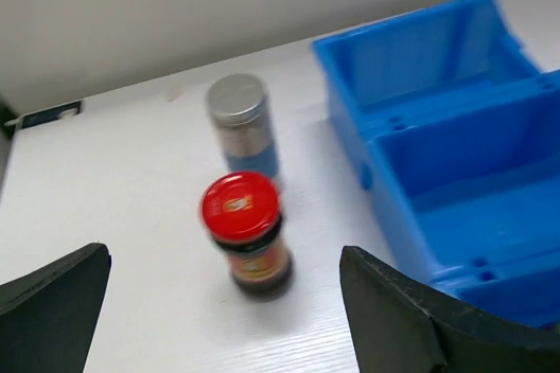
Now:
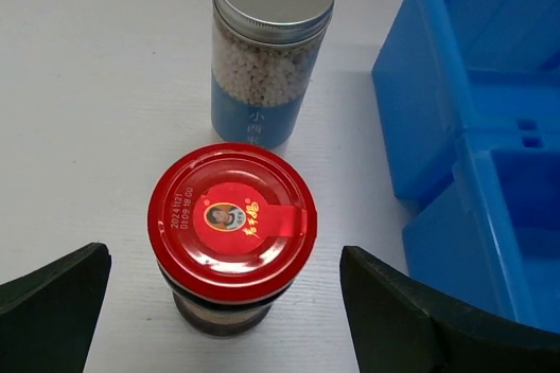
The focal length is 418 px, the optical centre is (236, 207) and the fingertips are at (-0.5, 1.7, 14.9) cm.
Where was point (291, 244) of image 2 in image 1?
[269, 207]
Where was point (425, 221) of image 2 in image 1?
[374, 199]
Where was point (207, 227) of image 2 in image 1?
[227, 211]
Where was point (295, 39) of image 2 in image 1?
[252, 117]
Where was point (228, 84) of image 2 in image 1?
[230, 149]
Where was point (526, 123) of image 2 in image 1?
[395, 118]
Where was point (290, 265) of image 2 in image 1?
[271, 215]
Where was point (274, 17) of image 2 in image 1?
[238, 110]
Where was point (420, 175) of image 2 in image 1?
[362, 169]
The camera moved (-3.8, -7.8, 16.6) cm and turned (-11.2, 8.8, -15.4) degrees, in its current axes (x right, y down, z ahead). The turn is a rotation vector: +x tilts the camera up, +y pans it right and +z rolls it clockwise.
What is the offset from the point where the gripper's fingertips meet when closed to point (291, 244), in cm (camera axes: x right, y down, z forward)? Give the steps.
In image 1: (269, 207)
Lens distortion: small
Without the rotation = (269, 207) rotated by (11.2, -8.8, 15.4) degrees = (215, 125)
Disparity in y = 125 - 244 = -119 px
Pixels from centre = 125 - 207 = -82 px
Depth = (focal length * move down - pixels from centre * move ahead) / disparity = (418 * (-7.8) - (-82) * 16.6) / (-119) = (-3260.4 - (-1361.2)) / (-119) = -1899.2 / (-119) = 16.0 cm
Right of the camera = (x - centre x) * depth / focal length = (291 - 236) * 16.0 / 418 = 2.1 cm
Down from the camera = (y - centre y) * depth / focal length = (244 - 207) * 16.0 / 418 = 1.4 cm
From the fingertips = (right, down, depth) - fingertips = (2.1, 1.4, 16.0) - (-0.5, 1.7, 14.9) = (2.6, -0.3, 1.1) cm
If I closed now, would that point be between the fingertips? maybe
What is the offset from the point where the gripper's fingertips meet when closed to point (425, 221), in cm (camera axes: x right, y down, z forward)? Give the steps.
In image 1: (374, 199)
Lens distortion: small
Without the rotation = (374, 199) rotated by (11.2, -8.8, 15.4) degrees = (316, 147)
Disparity in x = 316 - 425 = -109 px
Pixels from centre = 316 - 236 = 80 px
Depth = (focal length * move right - pixels from centre * move ahead) / disparity = (418 * (-3.8) - 80 * 16.6) / (-109) = (-1588.4 - 1328) / (-109) = -2916.4 / (-109) = 26.8 cm
Right of the camera = (x - centre x) * depth / focal length = (425 - 236) * 26.8 / 418 = 12.1 cm
Down from the camera = (y - centre y) * depth / focal length = (221 - 207) * 26.8 / 418 = 0.9 cm
From the fingertips = (right, down, depth) - fingertips = (12.1, 0.9, 26.8) - (-0.5, 1.7, 14.9) = (12.6, -0.8, 11.9) cm
If I closed now, would that point be between the fingertips? no
